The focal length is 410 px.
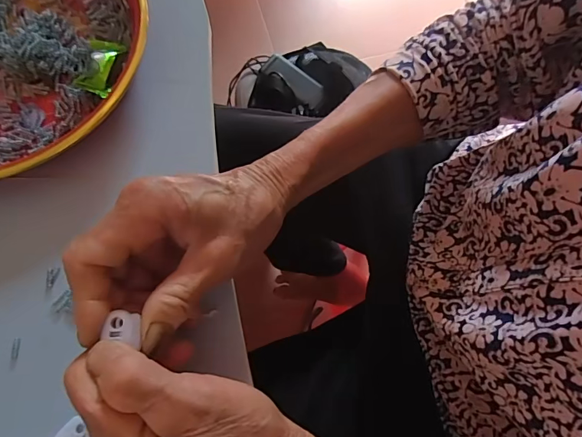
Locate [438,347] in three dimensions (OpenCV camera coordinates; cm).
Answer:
(12.2, 10.7, 34.0)

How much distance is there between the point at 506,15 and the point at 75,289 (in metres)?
0.30

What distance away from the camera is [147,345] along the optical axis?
190 millimetres

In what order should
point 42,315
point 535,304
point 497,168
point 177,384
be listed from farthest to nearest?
point 497,168 → point 42,315 → point 535,304 → point 177,384

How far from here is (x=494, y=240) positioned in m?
0.28

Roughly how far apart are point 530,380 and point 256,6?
4.895 feet

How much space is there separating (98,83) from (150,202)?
0.14 metres

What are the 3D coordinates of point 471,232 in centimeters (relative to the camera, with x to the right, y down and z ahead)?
(13.9, 1.1, 31.7)

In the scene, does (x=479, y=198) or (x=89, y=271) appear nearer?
(x=89, y=271)

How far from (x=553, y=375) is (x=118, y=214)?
23.7 centimetres

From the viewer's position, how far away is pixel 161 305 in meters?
0.20

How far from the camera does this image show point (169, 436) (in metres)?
0.17

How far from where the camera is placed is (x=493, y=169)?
11.79 inches

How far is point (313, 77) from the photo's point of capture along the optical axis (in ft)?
2.41

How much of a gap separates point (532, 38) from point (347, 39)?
4.855 ft

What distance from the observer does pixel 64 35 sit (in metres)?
0.30

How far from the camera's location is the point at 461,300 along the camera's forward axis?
30.0cm

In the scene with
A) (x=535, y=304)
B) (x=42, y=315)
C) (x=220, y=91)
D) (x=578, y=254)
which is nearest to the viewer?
(x=578, y=254)

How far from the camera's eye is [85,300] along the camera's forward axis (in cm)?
18.7

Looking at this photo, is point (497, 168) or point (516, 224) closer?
point (516, 224)

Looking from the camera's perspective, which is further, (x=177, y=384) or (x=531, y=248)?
(x=531, y=248)

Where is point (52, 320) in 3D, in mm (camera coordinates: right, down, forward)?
(-145, 62, 251)

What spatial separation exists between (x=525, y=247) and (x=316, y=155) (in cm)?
14.0
